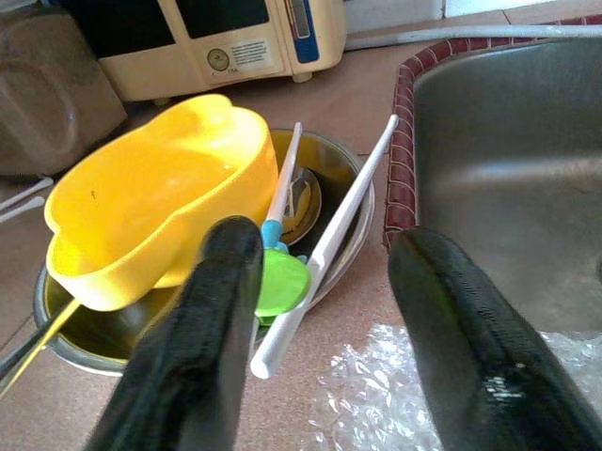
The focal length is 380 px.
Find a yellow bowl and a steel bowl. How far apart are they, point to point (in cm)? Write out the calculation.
Yellow bowl: pixel (130, 213), depth: about 21.9 cm
Steel bowl: pixel (97, 340), depth: about 15.9 cm
Difference across the image: about 5.7 cm
Depth difference = 21.9 - 15.9 = 6.0 cm
Distance = sqrt(difference across the image^2 + depth difference^2) = sqrt(5.7^2 + 6.0^2) = 8.3 cm
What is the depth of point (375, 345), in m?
0.13
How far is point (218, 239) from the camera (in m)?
0.09
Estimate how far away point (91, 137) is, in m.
0.33
